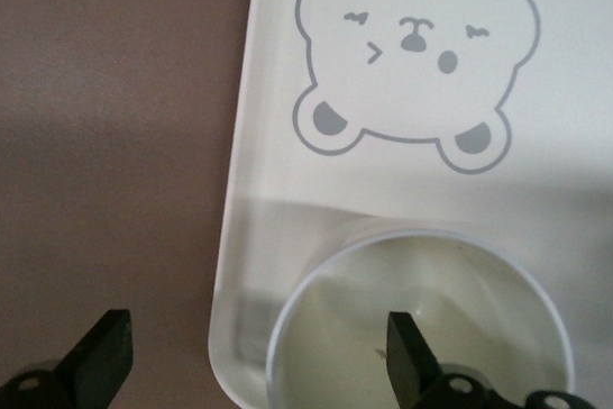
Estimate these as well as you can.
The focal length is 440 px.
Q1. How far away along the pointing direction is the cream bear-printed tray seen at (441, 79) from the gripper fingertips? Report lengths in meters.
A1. 0.032 meters

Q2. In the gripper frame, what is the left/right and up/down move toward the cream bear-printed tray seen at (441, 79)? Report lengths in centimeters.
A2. right: 7.7 centimeters / up: 9.9 centimeters

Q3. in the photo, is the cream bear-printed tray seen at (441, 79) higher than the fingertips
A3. yes

